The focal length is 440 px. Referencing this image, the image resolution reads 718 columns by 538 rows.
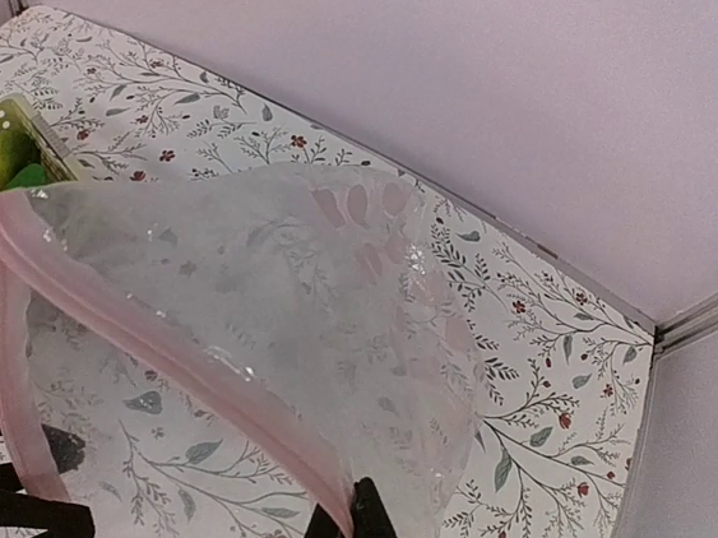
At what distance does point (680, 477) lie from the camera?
1.139ft

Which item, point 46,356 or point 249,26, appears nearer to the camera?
point 46,356

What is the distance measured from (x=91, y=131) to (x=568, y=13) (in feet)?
1.65

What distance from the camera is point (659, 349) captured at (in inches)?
18.68

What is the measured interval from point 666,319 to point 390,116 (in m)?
0.44

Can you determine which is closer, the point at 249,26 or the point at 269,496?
the point at 269,496

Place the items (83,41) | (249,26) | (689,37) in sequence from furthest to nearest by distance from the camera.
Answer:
(83,41)
(249,26)
(689,37)

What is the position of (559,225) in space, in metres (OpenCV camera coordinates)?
(0.229, -0.050, 0.461)

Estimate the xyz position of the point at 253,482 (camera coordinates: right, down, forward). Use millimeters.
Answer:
(-81, 166, 304)

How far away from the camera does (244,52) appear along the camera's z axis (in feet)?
1.54

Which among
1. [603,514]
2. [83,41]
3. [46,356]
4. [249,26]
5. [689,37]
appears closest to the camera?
[689,37]

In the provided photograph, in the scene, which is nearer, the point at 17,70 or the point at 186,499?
the point at 186,499

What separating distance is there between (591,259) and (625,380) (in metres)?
0.15

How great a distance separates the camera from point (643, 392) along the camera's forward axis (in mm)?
418

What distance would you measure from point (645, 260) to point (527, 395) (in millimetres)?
219

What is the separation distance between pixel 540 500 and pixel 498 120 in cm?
36.7

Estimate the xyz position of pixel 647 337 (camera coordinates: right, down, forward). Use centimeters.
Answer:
(36.0, 8.4, 45.7)

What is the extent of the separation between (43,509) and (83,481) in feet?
0.70

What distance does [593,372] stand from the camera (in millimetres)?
416

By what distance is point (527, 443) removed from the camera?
1.197 ft

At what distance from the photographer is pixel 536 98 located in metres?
0.36

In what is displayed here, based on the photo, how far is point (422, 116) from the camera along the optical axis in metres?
0.44

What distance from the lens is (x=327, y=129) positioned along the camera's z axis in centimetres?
49.5
